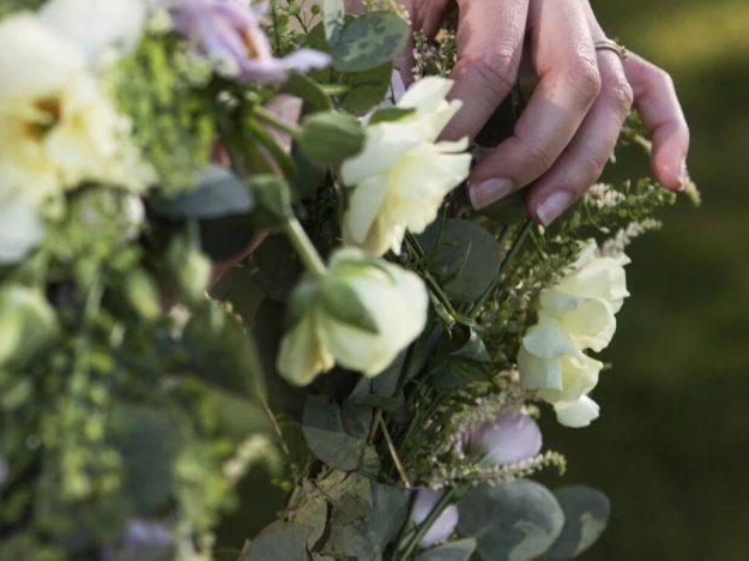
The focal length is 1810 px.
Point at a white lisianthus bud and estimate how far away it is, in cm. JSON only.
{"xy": [574, 336], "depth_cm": 76.4}
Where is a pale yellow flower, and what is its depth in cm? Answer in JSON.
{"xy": [29, 115], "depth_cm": 54.5}
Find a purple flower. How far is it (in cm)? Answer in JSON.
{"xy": [233, 28], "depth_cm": 58.9}
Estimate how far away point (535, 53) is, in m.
0.829
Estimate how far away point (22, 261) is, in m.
0.553
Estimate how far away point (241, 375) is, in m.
0.570
